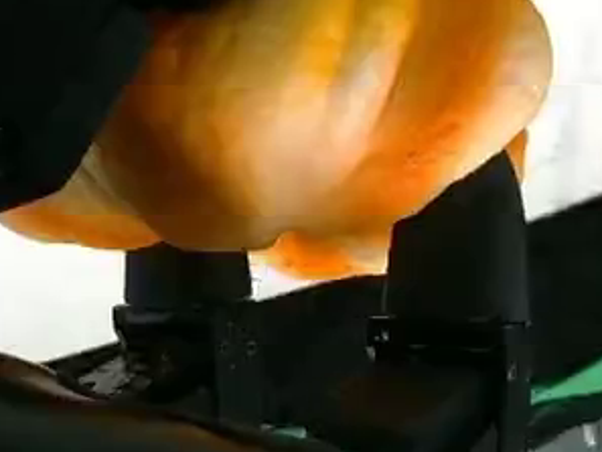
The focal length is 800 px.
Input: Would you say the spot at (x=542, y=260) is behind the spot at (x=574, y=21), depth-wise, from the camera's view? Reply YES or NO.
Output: YES
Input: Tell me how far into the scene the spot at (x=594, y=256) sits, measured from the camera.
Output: I'd estimate 756 millimetres.
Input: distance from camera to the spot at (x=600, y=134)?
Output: Its depth is about 406 millimetres.
